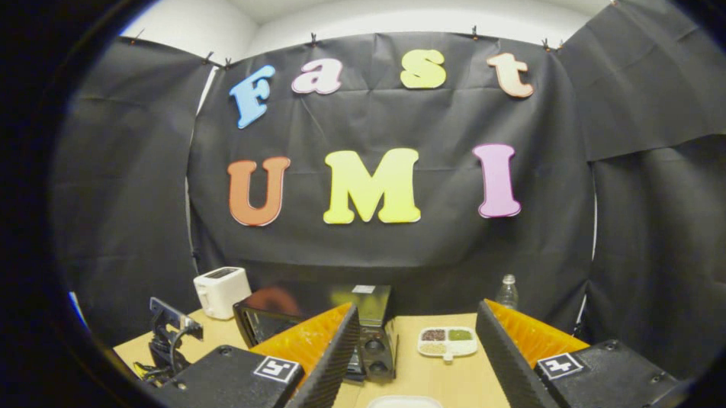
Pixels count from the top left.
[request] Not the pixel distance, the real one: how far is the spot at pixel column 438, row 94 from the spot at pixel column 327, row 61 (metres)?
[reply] 0.580 m
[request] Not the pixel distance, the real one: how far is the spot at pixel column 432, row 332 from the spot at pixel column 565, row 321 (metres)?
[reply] 0.658 m
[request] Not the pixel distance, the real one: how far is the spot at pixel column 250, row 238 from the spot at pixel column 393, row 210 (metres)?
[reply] 0.606 m
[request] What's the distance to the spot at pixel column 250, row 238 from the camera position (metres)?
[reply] 0.942 m
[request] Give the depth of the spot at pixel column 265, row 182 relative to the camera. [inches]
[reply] 37.8 in
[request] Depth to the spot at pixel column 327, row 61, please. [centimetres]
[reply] 99.7 cm
